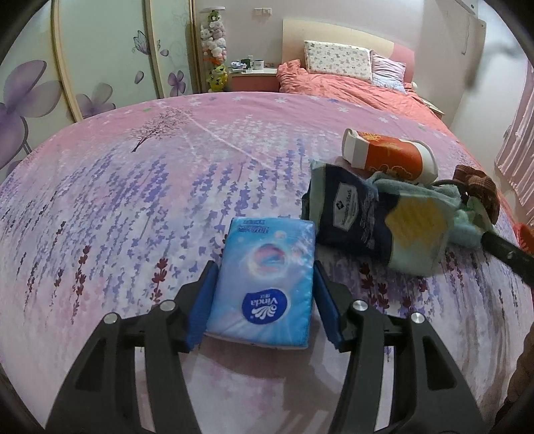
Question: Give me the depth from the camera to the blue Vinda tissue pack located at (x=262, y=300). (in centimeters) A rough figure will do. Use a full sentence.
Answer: The estimated depth of the blue Vinda tissue pack located at (x=262, y=300) from the camera is 9 cm.

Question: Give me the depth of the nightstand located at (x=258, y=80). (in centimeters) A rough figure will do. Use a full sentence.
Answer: The estimated depth of the nightstand located at (x=258, y=80) from the camera is 153 cm.

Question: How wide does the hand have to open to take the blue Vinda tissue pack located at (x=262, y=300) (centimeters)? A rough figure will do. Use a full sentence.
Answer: A gripper closing on the blue Vinda tissue pack located at (x=262, y=300) needs an opening of about 5 cm.

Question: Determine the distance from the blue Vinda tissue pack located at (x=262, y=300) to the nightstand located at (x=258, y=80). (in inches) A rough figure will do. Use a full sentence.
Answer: Measured in 3D, the distance from the blue Vinda tissue pack located at (x=262, y=300) to the nightstand located at (x=258, y=80) is 75 in.

